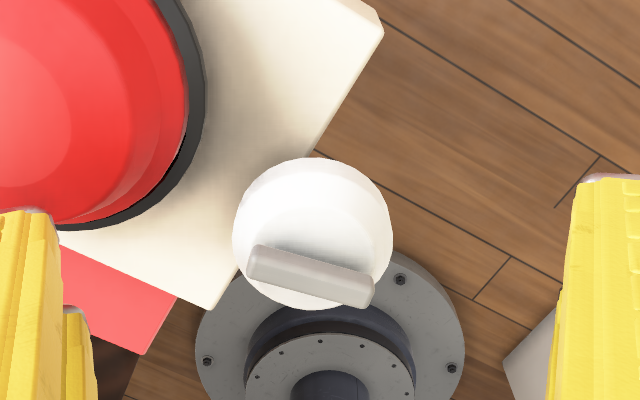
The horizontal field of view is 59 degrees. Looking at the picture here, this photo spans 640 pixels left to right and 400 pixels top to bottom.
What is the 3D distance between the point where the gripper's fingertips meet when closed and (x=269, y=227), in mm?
19

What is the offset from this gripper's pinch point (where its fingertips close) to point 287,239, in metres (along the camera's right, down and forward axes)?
(-0.007, -0.005, 0.012)

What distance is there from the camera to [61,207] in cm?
15.3

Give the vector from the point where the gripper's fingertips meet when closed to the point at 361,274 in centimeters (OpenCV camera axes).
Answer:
(1.3, 0.4, 1.1)

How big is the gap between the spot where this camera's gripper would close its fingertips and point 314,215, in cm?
1.5

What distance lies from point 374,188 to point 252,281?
0.150 ft

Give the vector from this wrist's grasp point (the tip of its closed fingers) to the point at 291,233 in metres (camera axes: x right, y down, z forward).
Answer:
(-0.006, -0.007, 0.011)

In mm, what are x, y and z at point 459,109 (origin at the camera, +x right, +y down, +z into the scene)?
(230, -149, 940)

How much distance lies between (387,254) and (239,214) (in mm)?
45

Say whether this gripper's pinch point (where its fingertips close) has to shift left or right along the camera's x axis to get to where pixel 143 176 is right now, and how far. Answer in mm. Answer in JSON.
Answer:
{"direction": "left", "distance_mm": 49}

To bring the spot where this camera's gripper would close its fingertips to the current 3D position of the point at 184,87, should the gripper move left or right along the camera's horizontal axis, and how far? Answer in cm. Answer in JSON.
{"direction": "left", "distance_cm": 3.5}

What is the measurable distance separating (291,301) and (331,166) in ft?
0.137

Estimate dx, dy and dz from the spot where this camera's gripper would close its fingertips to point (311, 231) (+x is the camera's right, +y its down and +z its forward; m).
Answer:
(-0.001, -0.007, 0.011)

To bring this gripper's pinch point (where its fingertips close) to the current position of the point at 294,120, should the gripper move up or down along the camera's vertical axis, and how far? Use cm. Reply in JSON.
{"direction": "up", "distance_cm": 4.1}

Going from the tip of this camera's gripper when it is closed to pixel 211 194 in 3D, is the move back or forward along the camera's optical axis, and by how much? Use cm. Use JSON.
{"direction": "forward", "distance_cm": 4.4}

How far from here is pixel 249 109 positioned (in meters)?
0.176

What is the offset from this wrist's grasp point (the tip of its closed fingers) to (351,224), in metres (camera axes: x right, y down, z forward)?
(0.010, -0.009, 0.010)

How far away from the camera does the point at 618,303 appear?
9.0 cm

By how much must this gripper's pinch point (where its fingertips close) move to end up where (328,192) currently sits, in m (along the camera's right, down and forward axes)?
(0.004, -0.018, 0.010)

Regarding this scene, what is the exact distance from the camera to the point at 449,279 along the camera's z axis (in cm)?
110.0
